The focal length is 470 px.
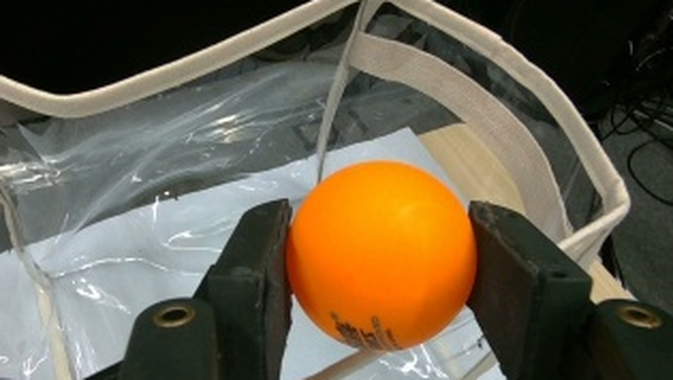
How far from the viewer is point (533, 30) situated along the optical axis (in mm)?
1468

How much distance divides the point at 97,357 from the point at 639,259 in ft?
4.406

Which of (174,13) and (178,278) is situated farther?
(174,13)

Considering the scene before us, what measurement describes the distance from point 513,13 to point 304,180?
116.1 cm

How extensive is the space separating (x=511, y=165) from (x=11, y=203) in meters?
0.285

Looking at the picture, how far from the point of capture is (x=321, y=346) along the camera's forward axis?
0.336 m

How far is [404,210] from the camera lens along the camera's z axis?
2.91 inches

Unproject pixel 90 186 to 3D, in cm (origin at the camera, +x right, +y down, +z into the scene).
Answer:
(-14.7, -0.2, 27.8)

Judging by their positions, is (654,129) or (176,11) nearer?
(176,11)

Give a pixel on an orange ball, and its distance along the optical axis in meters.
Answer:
[381, 255], 0.071 meters

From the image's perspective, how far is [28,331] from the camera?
315 mm

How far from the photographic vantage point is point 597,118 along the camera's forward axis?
1532mm

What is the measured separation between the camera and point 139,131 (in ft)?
0.787

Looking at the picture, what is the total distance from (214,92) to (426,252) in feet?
0.651

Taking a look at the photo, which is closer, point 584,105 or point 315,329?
point 315,329

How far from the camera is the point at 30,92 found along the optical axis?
0.175 meters

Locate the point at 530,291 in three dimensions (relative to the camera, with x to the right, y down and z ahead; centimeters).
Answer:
(2.8, 1.5, 6.6)

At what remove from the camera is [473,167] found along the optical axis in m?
0.480
